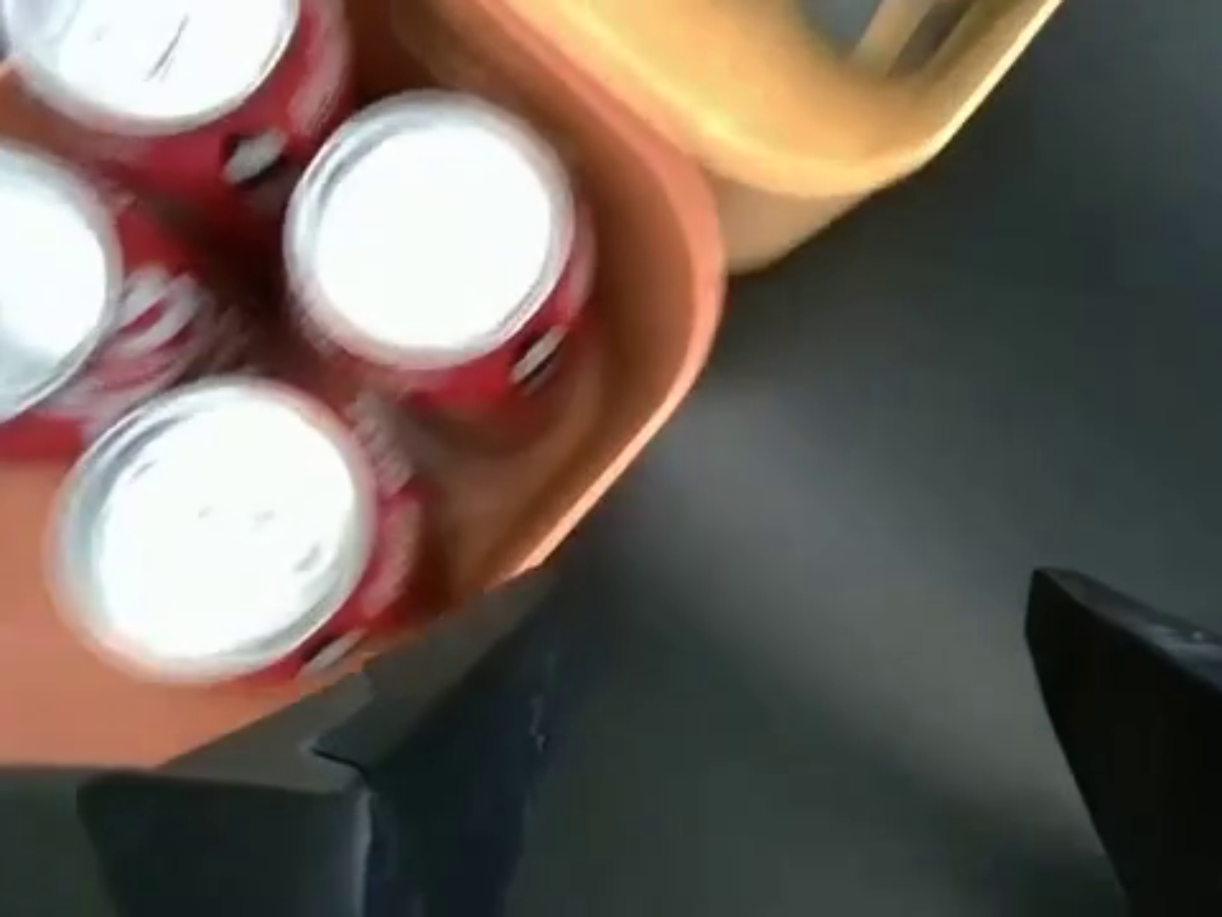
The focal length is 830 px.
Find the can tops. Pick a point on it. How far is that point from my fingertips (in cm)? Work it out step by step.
Where the fingertips would meet: at (799, 604), depth ≈ 10.9 cm
Can tops: at (426, 217), depth ≈ 16.9 cm
Ahead = object depth − fingertip depth = 16.9 − 10.9 = 6.0 cm
Right of the fingertips ≈ -7.1 cm
Down from the fingertips ≈ -6.9 cm
Straight-line distance = √(ahead² + right² + down²) = √(6.0² + (-7.1)² + (-6.9)²) = 11.6 cm
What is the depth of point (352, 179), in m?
0.168
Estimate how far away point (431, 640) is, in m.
0.081
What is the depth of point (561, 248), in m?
0.173
